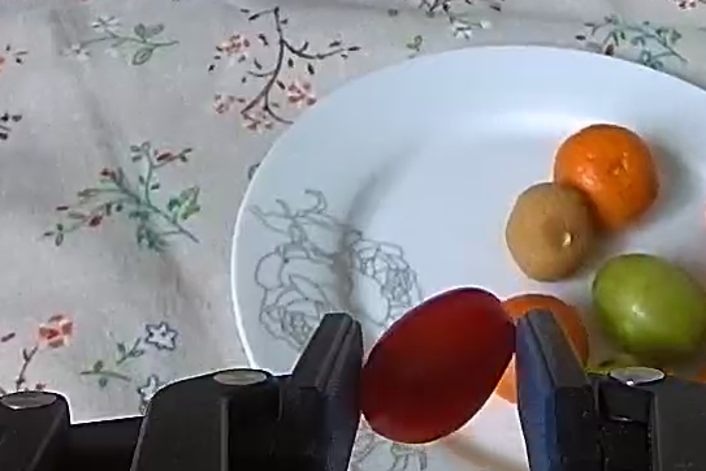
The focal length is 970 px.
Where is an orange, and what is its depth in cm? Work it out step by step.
Location: (607, 163)
Edge pixels: (573, 135), (648, 208)
Size in pixels = sqrt((648 - 573)^2 + (208 - 135)^2) = 105 px
True size ≈ 3.3 cm
Depth = focal length * true size / size in pixels = 970 * 3.3 / 105 = 30.5 cm
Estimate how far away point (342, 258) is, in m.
0.284
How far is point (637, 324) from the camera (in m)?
0.263
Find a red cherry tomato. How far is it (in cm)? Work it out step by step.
Location: (441, 355)
Edge pixels: (394, 323), (479, 407)
Size in pixels = sqrt((479 - 394)^2 + (407 - 323)^2) = 120 px
True size ≈ 1.9 cm
Depth = focal length * true size / size in pixels = 970 * 1.9 / 120 = 15.4 cm
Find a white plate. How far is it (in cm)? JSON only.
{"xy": [376, 210], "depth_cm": 30.3}
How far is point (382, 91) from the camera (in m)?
0.335
